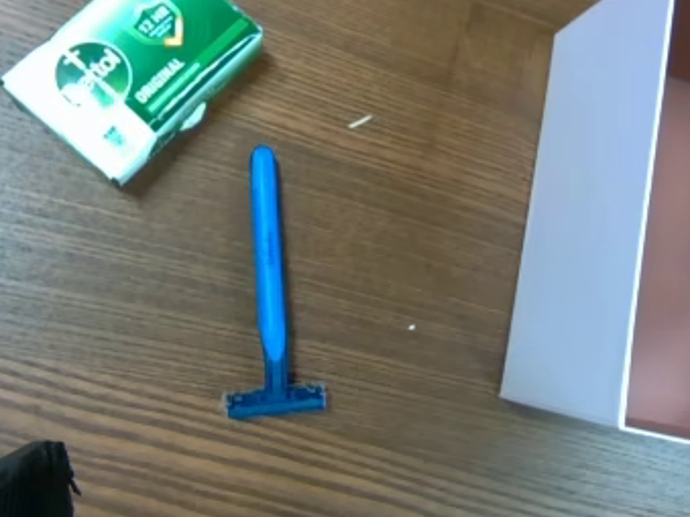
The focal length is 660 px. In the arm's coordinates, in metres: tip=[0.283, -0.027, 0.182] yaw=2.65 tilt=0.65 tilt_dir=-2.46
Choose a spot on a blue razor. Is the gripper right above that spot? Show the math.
Blue razor: pixel (279, 399)
Going straight down, the gripper lands at: (258, 378)
Gap right in the image ≈ 0.008 m
Gap up in the image ≈ -0.008 m
Image right, in the arm's axes = (cos(yaw), sin(yaw)) = (cos(2.65), sin(2.65)) = (-0.882, 0.472)
Image up, in the arm's axes = (-sin(yaw), cos(yaw)) = (-0.472, -0.882)
Move = gap right × image right + gap up × image up = 0.008 × (-0.882, 0.472) + (-0.008) × (-0.472, -0.882) = (-0.003, 0.011) m
Target = tip + move = (0.283, -0.027) + (-0.003, 0.011) = (0.280, -0.016) m
Distance to move = √((-0.003)² + 0.011²) = 0.011 m
Lined up (within 0.02 m)? 0.011 < 0.02, so yes
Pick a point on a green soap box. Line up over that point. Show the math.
Green soap box: pixel (117, 84)
Going straight down, the gripper lands at: (258, 378)
Gap right in the image ≈ -0.060 m
Gap up in the image ≈ 0.113 m
Image right, in the arm's axes = (cos(yaw), sin(yaw)) = (cos(2.65), sin(2.65)) = (-0.882, 0.472)
Image up, in the arm's axes = (-sin(yaw), cos(yaw)) = (-0.472, -0.882)
Move = gap right × image right + gap up × image up = -0.060 × (-0.882, 0.472) + 0.113 × (-0.472, -0.882) = (0.000, -0.128) m
Target = tip + move = (0.283, -0.027) + (0.000, -0.128) = (0.283, -0.155) m
Distance to move = √(0.000² + (-0.128)²) = 0.128 m
Lined up already (within 0.02 m)? 0.128 ≥ 0.02, so no
